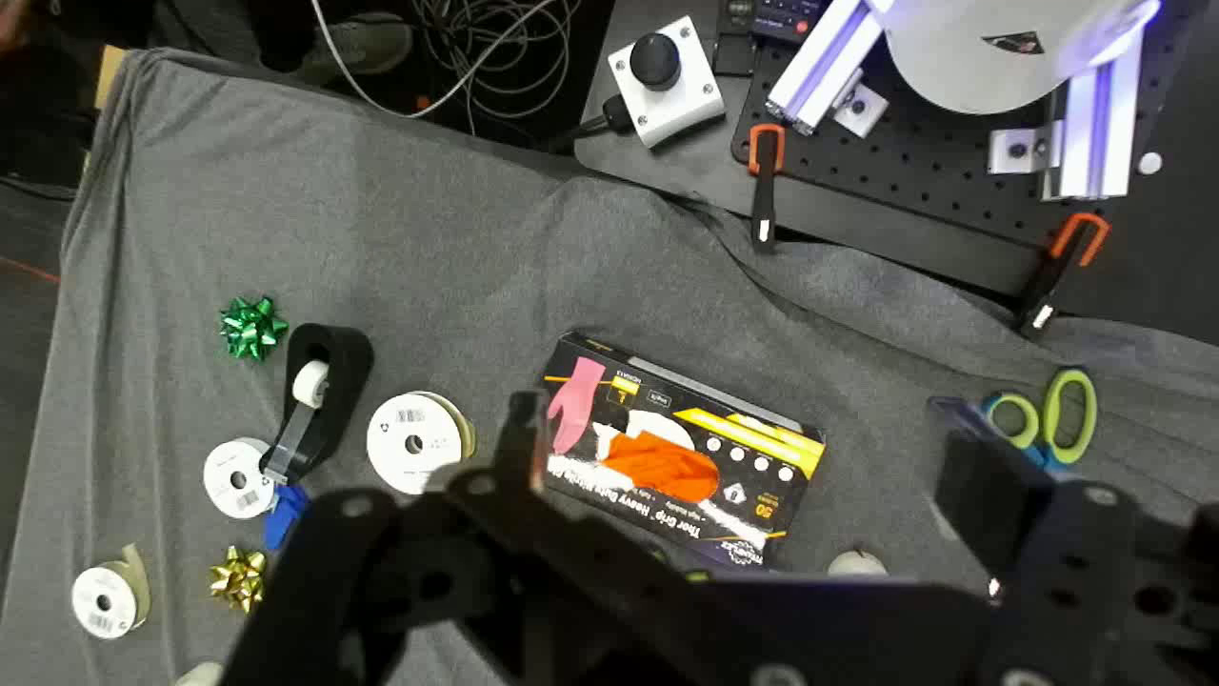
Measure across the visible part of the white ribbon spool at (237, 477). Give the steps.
Physical size ≈ 8.3 cm
Edge pixels: (233, 440), (243, 518)
Size in the image = sqrt((243 - 233)^2 + (518 - 440)^2) = 79 px
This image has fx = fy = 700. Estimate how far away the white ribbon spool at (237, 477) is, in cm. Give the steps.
Distance from the camera = focal length * physical size / size in the image = 700 * 8.3 / 79 = 73.5 cm
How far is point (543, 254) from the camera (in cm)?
66.8
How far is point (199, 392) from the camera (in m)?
0.756
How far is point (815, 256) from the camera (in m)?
0.599
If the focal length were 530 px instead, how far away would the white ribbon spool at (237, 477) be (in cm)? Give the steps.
Distance from the camera = focal length * physical size / size in the image = 530 * 8.3 / 79 = 55.7 cm
